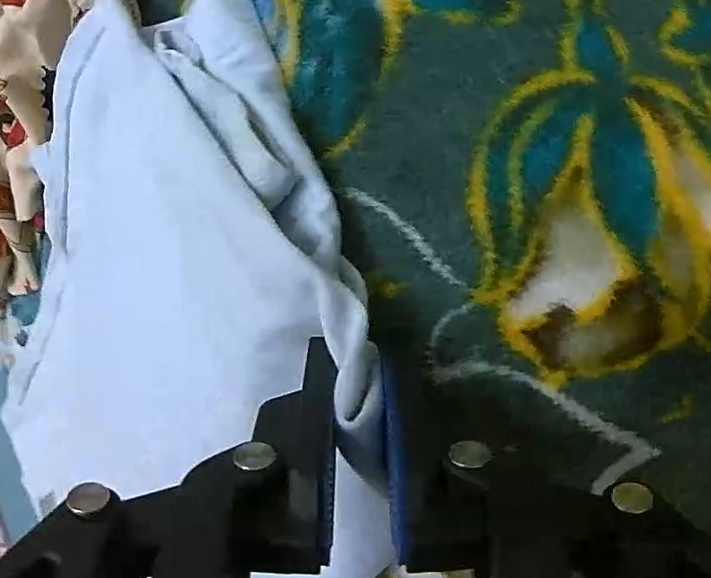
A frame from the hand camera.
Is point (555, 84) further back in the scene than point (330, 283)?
no
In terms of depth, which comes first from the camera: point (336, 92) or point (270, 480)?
point (270, 480)
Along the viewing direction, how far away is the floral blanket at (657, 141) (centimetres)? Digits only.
9.6
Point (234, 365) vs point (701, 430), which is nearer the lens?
point (701, 430)
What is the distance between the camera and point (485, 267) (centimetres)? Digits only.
12.5
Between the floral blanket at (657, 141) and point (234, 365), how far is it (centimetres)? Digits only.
14.0
